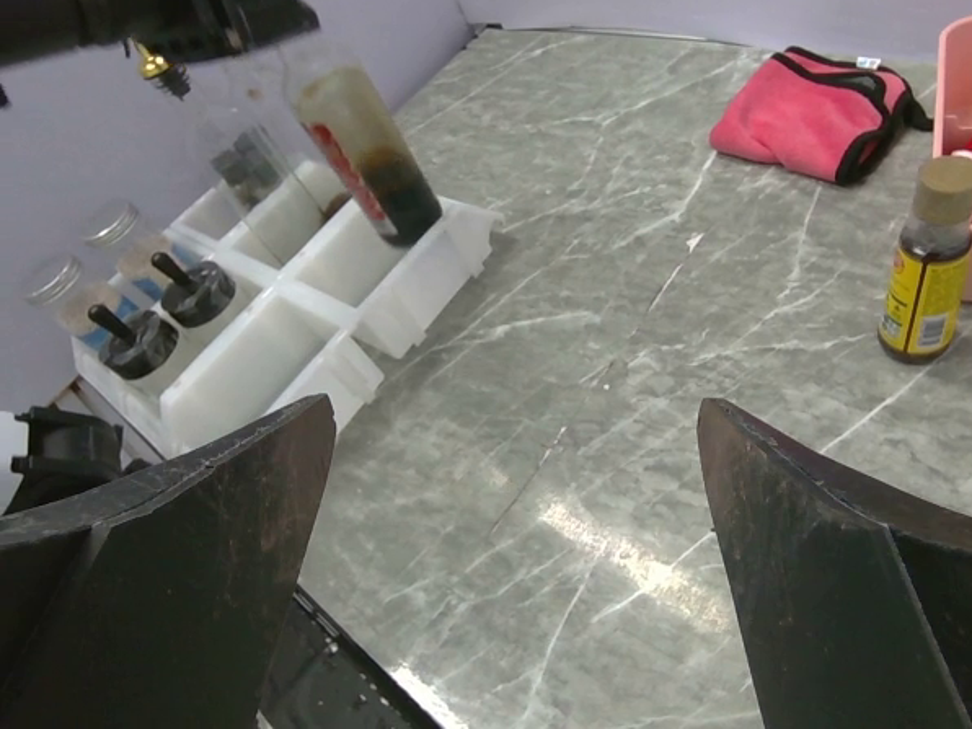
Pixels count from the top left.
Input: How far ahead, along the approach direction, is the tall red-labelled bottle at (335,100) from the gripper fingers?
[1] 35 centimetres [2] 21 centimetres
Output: 1
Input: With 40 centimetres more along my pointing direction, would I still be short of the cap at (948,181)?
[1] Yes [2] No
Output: 2
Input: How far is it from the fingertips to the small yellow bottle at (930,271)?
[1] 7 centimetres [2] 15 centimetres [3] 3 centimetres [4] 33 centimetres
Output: 4
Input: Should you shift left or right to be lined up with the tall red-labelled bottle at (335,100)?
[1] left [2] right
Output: 1
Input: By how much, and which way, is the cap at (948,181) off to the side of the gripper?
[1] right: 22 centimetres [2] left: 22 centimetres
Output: 1
